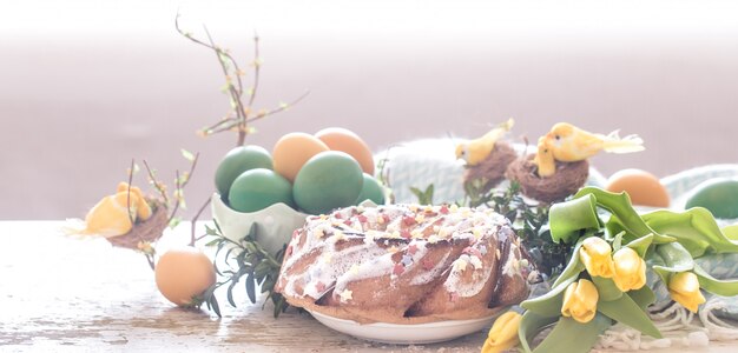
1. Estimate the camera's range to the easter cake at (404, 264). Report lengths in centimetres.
105.0 centimetres from the camera.
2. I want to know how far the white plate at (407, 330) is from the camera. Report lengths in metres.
Looks like 1.067 metres.
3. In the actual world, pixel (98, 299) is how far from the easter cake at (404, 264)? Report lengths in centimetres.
Straight line: 30.3 centimetres.
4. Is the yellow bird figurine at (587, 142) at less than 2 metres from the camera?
Yes
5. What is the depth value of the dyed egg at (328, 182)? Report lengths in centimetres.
About 118.8 centimetres from the camera.
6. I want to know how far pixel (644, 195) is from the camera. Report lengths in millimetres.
That's 1277 millimetres.
